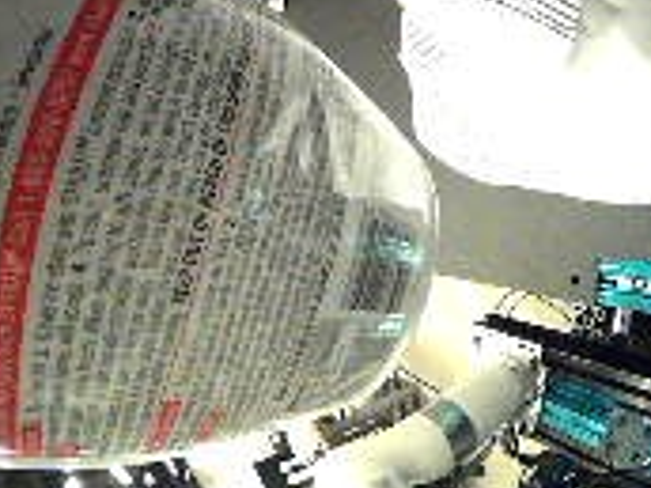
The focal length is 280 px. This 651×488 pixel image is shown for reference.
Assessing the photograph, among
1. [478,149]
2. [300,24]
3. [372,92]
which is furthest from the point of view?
[300,24]

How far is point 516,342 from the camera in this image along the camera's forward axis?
0.368 metres

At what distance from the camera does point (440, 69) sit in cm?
24.2

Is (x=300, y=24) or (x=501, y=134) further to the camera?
(x=300, y=24)

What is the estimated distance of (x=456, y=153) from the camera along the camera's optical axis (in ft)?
0.927

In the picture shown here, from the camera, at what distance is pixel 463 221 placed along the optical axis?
0.349 metres

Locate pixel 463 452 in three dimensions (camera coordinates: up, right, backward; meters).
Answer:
(-0.263, 0.192, -0.304)

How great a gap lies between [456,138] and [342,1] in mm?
303

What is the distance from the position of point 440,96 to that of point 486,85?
0.058 metres

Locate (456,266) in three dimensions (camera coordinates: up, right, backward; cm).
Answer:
(-3.0, 18.0, -38.3)

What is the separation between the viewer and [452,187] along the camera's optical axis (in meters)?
0.348

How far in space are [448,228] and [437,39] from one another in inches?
9.08

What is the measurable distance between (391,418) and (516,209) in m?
2.409

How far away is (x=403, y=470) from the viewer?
0.279m

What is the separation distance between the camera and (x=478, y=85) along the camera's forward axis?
8.42 inches

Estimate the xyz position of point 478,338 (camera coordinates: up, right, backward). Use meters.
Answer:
(-0.150, 0.255, -0.435)

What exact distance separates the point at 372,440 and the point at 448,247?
0.890ft

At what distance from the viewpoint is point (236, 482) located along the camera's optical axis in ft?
15.275

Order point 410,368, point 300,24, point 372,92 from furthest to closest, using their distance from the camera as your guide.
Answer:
point 410,368 > point 300,24 > point 372,92

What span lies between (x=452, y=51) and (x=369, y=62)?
0.658ft

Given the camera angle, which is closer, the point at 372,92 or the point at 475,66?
the point at 475,66

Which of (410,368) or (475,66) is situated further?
(410,368)

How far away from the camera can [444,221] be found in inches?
14.89
